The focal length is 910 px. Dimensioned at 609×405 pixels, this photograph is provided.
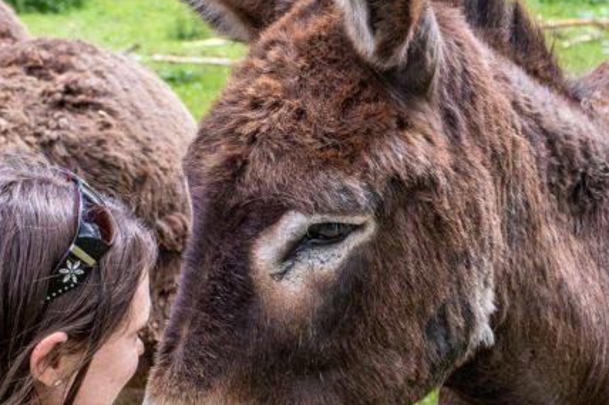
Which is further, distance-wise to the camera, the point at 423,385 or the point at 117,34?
the point at 117,34

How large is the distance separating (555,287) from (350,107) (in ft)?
2.17

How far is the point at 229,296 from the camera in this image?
64.9 inches

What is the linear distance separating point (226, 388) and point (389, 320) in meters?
0.33

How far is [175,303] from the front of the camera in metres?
1.76

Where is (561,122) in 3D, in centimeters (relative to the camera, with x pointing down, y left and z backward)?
(-18, -59, -211)

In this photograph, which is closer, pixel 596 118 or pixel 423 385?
pixel 423 385

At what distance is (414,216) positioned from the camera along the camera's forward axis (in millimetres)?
1721

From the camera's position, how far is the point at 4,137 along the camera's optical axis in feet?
10.3

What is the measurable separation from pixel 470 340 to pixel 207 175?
0.63m

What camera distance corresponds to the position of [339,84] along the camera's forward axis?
5.60 feet

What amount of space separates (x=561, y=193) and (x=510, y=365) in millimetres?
410

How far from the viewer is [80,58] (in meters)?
3.49

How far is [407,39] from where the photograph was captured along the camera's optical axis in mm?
1664

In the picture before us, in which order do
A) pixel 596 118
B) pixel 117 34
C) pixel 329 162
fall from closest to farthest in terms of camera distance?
pixel 329 162
pixel 596 118
pixel 117 34

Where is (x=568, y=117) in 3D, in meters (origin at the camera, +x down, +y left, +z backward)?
(-0.20, -0.62, -2.15)

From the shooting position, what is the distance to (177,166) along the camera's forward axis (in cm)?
336

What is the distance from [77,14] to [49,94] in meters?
15.7

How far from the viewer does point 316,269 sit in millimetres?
1670

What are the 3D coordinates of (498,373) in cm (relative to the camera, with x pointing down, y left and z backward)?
(38, -43, -204)

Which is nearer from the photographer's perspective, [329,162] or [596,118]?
[329,162]

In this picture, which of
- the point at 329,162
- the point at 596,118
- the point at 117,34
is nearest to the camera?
the point at 329,162

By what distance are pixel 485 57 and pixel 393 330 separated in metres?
0.68
